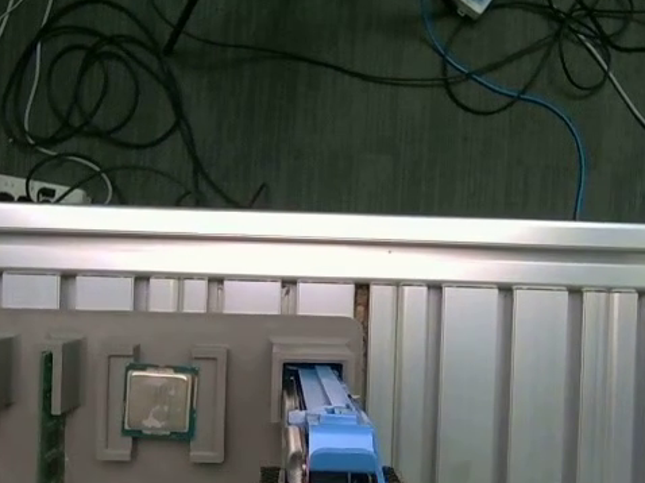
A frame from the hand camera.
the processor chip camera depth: 269 mm.
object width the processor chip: 35 mm.
